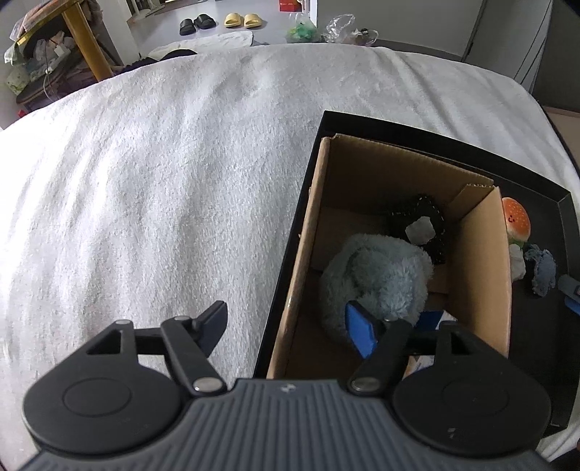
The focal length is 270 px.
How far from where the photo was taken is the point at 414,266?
0.167 metres

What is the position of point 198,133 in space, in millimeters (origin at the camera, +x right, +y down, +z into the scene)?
(-122, -148, 337)

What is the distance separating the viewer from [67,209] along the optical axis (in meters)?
0.309

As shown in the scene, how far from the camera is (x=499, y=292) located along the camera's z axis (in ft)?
0.479

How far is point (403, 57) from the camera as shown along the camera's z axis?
0.397 meters

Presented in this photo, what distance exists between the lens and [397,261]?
170 mm

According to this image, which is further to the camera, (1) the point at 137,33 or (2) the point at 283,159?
(1) the point at 137,33

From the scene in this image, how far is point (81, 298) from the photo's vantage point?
0.809 feet

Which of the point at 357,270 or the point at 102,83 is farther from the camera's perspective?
the point at 102,83

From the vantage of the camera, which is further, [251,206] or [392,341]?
[251,206]

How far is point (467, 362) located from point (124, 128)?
498mm

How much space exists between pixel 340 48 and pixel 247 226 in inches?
15.59

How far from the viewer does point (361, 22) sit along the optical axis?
985 mm

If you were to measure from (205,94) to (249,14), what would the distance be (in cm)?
152.6

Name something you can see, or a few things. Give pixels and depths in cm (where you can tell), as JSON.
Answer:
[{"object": "fluffy blue-grey plush", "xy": [377, 275], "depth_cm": 16.9}, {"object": "white blanket", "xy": [163, 180], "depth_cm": 30.7}, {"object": "cardboard box", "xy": [311, 253]}]

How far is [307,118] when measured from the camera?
33.4 cm

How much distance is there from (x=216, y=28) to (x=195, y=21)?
8.00 inches

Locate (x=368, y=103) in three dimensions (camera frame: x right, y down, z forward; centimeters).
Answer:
(12.0, -20.2, 34.5)
